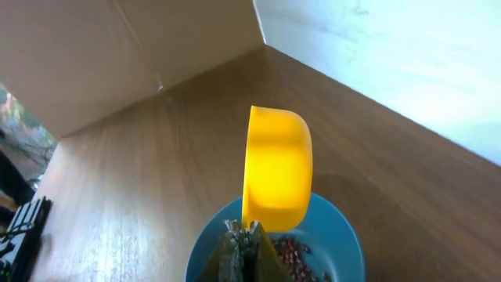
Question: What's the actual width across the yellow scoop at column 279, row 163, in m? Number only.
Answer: 0.030

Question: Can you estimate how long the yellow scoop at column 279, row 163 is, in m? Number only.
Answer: 0.056

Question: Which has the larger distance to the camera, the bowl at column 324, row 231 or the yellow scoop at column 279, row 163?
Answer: bowl

